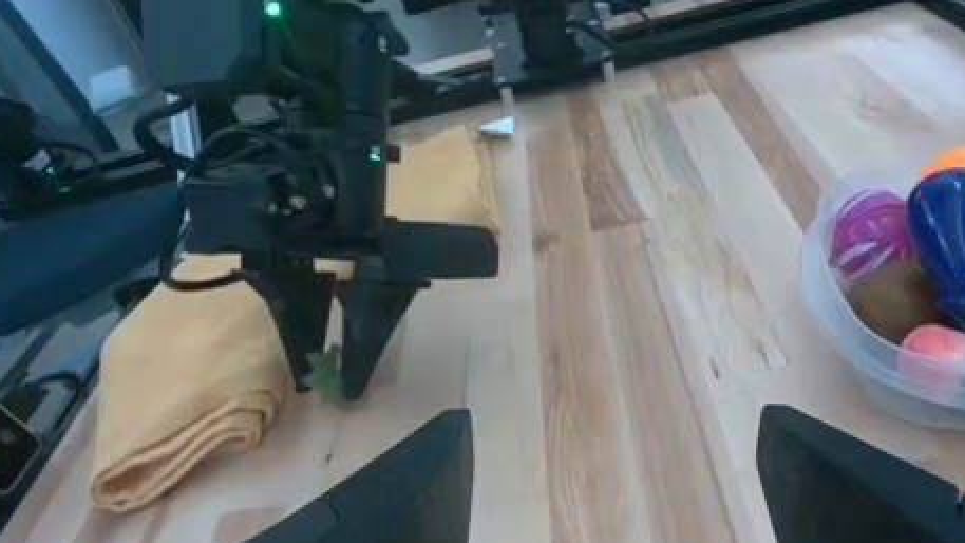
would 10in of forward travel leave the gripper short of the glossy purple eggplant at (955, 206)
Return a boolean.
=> False
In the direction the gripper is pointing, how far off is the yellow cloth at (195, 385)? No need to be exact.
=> 28cm or so.
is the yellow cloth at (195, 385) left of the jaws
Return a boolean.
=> True
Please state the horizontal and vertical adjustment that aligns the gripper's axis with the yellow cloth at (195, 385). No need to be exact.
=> You'd move 23cm left and 13cm down.
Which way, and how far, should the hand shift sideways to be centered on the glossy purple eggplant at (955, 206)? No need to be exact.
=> 15cm right, more or less.
